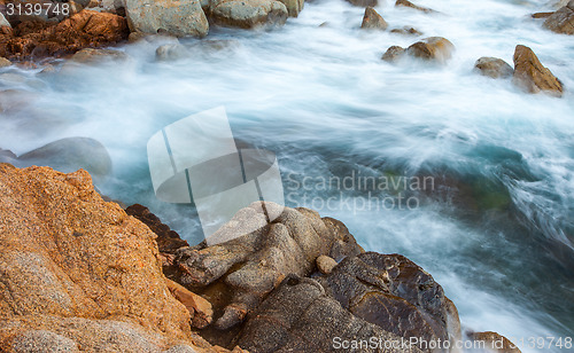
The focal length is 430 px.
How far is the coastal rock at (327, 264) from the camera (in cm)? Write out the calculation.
Opposite edges: (317, 257), (332, 270)
Physical size ≈ 20.2 cm
Size in the image = √((332 − 317)² + (270 − 257)²) = 20 px
Distance from the camera = focal length × physical size / size in the image = 430 × 20.2 / 20 = 434.3 cm
